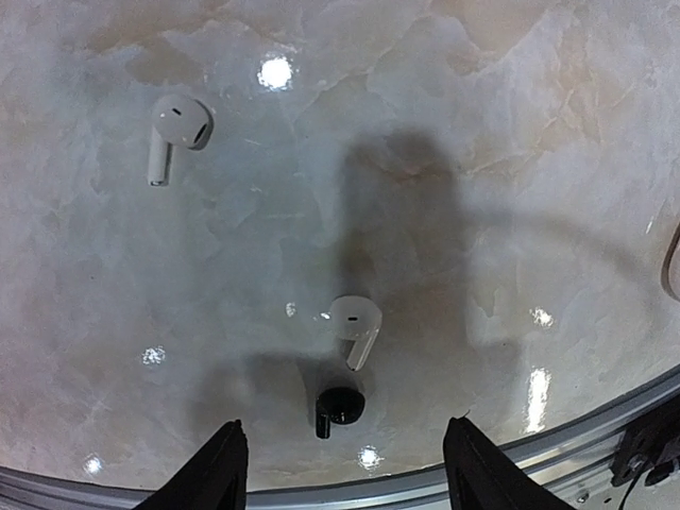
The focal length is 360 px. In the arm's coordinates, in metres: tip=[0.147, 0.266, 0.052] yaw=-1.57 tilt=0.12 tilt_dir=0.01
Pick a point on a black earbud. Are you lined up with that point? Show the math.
Black earbud: pixel (338, 405)
Where the gripper would land: (344, 357)
Error right in the image ≈ -0.003 m
Error up in the image ≈ -0.018 m
Image right, in the arm's axes = (cos(yaw), sin(yaw)) = (cos(-1.57), sin(-1.57)) = (0.001, -1.000)
Image up, in the arm's axes = (-sin(yaw), cos(yaw)) = (1.000, 0.001)
Move = error right × image right + error up × image up = -0.003 × (0.001, -1.000) + (-0.018) × (1.000, 0.001) = (-0.018, 0.003) m
New position = tip + move = (0.147, 0.266) + (-0.018, 0.003) = (0.129, 0.269) m
Length of the move = √((-0.018)² + 0.003²) = 0.018 m
Lined up (within 0.02 m)? 0.018 < 0.02, so yes
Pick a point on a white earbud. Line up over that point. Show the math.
White earbud: pixel (175, 130)
Where the gripper would land: (344, 357)
Error right in the image ≈ -0.055 m
Error up in the image ≈ 0.086 m
Image right, in the arm's axes = (cos(yaw), sin(yaw)) = (cos(-1.57), sin(-1.57)) = (0.001, -1.000)
Image up, in the arm's axes = (-sin(yaw), cos(yaw)) = (1.000, 0.001)
Move = error right × image right + error up × image up = -0.055 × (0.001, -1.000) + 0.086 × (1.000, 0.001) = (0.086, 0.055) m
New position = tip + move = (0.147, 0.266) + (0.086, 0.055) = (0.233, 0.321) m
Length of the move = √(0.086² + 0.055²) = 0.102 m
Lined up to begin with (within 0.02 m)? 0.102 ≥ 0.02, so no
